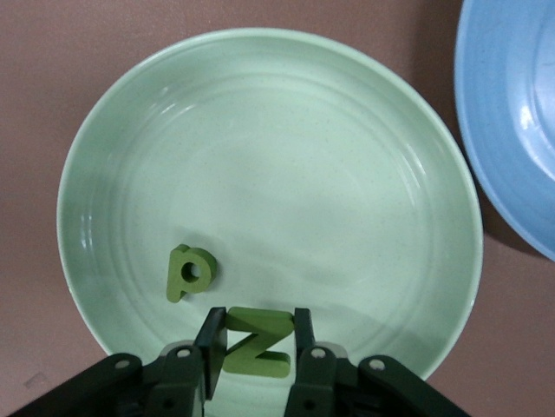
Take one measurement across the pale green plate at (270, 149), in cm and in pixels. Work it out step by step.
Real span ≈ 18.6 cm
Opposite edges: (61, 187), (478, 210)
Span in the image = √((478 − 61)² + (210 − 187)²) = 418 px
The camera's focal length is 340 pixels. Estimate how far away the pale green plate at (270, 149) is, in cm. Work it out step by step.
Distance from the camera = focal length × real span / span in the image = 340 × 18.6 / 418 = 15.1 cm
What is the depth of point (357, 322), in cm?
18.0
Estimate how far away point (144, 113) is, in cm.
15.6
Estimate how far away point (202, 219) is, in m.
0.18
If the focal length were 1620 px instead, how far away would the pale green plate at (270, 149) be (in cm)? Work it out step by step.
Distance from the camera = focal length × real span / span in the image = 1620 × 18.6 / 418 = 72.1 cm
